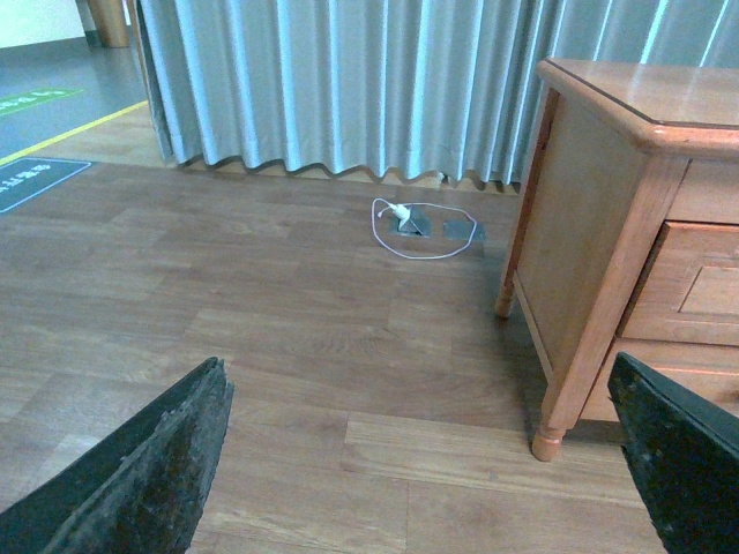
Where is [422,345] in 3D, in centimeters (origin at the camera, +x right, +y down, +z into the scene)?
(10.8, 12.6, 93.8)

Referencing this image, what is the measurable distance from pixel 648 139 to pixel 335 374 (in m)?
0.625

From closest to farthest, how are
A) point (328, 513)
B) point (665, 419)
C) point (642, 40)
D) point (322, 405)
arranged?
point (665, 419), point (328, 513), point (322, 405), point (642, 40)

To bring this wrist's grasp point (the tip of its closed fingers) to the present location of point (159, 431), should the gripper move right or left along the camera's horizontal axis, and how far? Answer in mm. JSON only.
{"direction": "left", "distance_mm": 44}

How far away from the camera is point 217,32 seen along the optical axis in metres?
1.381

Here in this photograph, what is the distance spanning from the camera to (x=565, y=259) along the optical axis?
641 millimetres

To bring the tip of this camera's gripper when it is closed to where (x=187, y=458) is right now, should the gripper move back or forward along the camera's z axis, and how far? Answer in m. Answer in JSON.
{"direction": "back", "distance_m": 0.022}

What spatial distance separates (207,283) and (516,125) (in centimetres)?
102.3

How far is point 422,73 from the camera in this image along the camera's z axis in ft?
4.506

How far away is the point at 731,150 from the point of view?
406mm

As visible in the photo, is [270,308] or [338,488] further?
[270,308]

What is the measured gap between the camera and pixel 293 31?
1.356 metres

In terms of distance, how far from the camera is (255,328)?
0.956 m

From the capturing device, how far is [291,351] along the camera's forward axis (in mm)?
908

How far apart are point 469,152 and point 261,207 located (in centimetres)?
70.2

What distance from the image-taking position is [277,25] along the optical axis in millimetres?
1325

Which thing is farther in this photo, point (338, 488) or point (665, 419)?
point (338, 488)

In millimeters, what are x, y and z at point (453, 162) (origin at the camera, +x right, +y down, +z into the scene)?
(282, -406, 1539)

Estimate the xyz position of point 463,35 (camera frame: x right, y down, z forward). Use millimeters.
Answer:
(271, -711, 1308)

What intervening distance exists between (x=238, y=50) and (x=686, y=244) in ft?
4.370

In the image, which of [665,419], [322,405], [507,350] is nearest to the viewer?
[665,419]

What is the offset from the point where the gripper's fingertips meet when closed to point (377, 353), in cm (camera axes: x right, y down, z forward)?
(0.6, 12.0, 81.1)

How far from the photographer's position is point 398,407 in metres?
0.800

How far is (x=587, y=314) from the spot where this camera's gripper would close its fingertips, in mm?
505

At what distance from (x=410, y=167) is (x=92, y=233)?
3.172 ft

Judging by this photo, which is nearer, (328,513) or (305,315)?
(328,513)

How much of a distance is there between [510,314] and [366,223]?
517mm
